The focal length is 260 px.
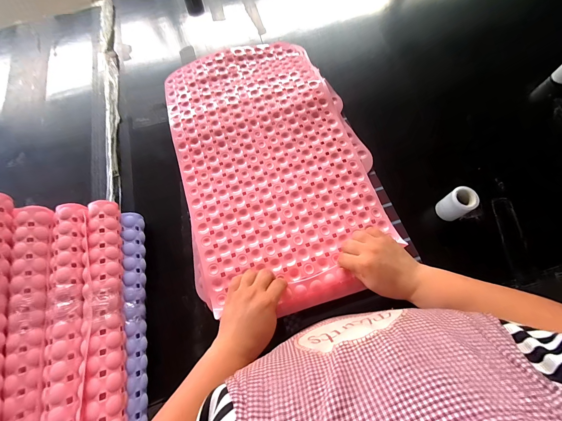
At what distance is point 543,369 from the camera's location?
0.690ft

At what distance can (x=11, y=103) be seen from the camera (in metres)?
0.72

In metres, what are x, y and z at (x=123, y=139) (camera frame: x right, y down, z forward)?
(-0.389, -0.175, 0.642)

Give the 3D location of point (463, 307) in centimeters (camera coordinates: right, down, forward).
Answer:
(24.2, 12.9, 34.3)

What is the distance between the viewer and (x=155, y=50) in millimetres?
773

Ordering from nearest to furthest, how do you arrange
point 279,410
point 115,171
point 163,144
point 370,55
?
point 279,410 < point 115,171 < point 163,144 < point 370,55

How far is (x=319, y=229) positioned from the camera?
493 mm

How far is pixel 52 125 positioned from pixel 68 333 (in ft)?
1.91

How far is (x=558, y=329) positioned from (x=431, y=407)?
0.24 meters

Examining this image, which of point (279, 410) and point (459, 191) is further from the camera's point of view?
point (459, 191)

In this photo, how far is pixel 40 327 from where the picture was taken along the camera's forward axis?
15.53 inches

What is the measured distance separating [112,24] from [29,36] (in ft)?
0.86

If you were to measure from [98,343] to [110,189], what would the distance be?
345 millimetres

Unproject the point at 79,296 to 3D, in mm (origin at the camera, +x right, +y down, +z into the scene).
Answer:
(-323, 138, 416)

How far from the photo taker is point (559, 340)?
0.22m

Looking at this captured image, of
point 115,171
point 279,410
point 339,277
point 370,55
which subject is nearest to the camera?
point 279,410

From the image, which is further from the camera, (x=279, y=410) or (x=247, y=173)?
(x=247, y=173)

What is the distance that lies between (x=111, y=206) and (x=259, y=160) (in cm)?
29.4

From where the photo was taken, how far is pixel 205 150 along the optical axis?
1.867 ft

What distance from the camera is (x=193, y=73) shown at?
2.183ft

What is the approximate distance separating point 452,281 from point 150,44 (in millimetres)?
968

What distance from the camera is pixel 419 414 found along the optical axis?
0.18 meters

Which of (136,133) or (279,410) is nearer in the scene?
(279,410)
